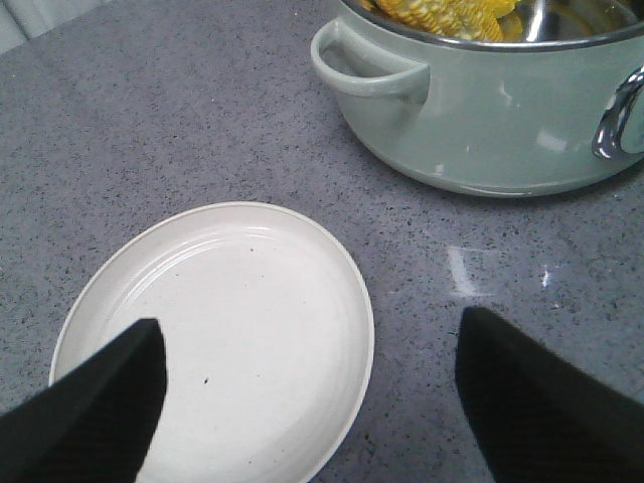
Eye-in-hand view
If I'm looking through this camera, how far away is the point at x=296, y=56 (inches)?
18.8 in.
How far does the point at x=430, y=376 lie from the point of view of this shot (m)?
0.287 m.
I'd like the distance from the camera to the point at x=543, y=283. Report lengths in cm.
30.8 cm.
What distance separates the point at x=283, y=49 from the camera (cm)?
48.7 cm.
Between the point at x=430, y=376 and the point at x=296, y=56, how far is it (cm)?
32.1 cm.
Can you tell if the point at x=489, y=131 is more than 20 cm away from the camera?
Yes.
